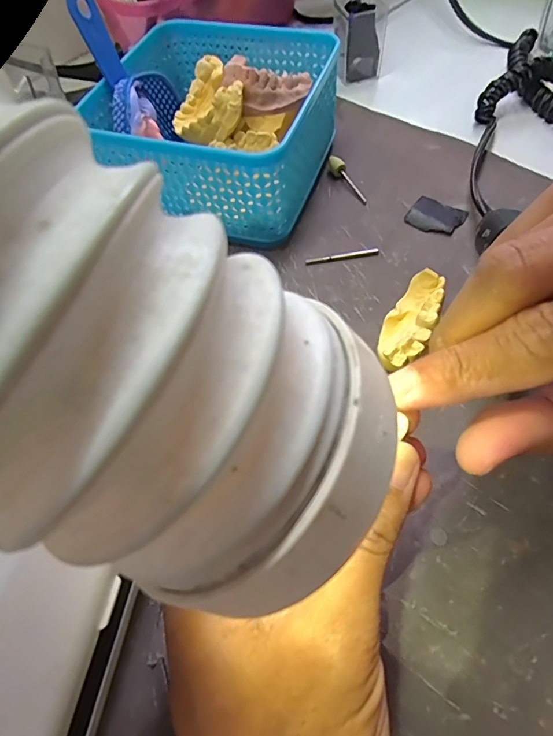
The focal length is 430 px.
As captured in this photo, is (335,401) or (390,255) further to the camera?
(390,255)

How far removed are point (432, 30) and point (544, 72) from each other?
14.7 centimetres

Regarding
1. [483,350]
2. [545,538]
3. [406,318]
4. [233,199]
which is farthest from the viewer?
[233,199]

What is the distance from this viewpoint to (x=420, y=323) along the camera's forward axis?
20.6 cm

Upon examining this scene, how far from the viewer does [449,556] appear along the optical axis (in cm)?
17.4

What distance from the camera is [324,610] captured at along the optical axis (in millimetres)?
103

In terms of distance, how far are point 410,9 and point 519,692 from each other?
0.550 metres

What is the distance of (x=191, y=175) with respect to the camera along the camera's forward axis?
235 millimetres

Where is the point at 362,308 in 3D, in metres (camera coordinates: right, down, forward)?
(0.048, -0.033, 0.238)

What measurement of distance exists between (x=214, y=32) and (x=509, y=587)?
1.182 ft

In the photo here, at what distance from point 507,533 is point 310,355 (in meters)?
0.159

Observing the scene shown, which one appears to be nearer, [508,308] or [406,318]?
[508,308]

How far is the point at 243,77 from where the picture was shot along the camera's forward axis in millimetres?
259

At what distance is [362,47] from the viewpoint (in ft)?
1.120

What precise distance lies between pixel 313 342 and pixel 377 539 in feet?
0.230

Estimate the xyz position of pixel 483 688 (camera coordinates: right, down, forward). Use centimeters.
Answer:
(7.4, 11.4, 15.2)

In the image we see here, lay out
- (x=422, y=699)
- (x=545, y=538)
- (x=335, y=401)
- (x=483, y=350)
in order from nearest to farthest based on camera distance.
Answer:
1. (x=335, y=401)
2. (x=483, y=350)
3. (x=422, y=699)
4. (x=545, y=538)

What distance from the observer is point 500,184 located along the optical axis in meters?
0.284

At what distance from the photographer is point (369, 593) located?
0.354 ft

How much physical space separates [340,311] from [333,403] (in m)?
0.181

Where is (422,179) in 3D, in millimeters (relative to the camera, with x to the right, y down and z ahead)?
(97, -126, 285)

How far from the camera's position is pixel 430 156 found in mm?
297
